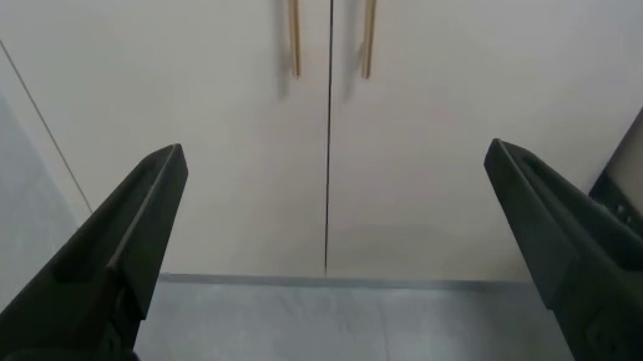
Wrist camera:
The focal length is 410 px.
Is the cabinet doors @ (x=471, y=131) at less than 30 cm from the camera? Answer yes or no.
no
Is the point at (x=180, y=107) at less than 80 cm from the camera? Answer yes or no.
yes
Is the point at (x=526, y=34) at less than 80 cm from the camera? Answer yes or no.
yes
